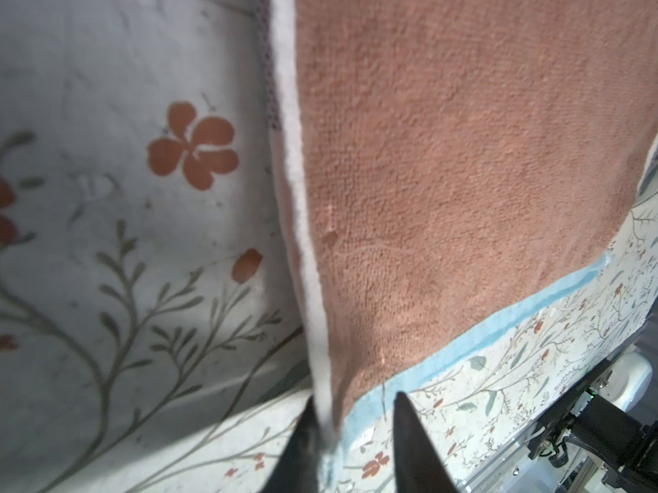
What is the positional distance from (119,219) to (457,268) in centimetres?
10.3

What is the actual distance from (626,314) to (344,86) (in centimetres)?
50.8

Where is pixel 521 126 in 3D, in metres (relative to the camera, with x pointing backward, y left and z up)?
(-0.090, -0.066, 0.038)

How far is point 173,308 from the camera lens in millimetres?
74

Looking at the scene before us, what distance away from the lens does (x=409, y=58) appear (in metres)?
0.065

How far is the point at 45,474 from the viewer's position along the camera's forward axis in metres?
0.075

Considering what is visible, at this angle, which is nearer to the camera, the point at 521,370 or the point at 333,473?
the point at 333,473

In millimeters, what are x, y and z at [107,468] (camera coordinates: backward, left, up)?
(-82, 58, -55)

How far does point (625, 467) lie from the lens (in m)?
0.291

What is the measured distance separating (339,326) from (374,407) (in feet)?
0.176

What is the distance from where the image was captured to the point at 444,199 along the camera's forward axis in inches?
3.40

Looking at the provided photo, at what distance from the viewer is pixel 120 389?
75mm

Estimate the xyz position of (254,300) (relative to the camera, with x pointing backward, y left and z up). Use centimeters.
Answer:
(-8.3, 2.1, -1.5)

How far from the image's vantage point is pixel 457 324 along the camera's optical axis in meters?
0.123

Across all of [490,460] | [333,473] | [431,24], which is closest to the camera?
[431,24]

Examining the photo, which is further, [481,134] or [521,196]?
[521,196]

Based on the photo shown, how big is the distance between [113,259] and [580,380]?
512mm

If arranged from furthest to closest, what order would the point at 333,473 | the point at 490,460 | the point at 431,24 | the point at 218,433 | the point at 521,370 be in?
the point at 490,460, the point at 521,370, the point at 333,473, the point at 218,433, the point at 431,24

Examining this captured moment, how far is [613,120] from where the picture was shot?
121 mm

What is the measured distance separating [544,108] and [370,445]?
15.9 cm

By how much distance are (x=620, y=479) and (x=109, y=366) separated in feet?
1.685

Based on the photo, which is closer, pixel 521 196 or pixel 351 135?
pixel 351 135

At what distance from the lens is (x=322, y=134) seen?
0.067 metres
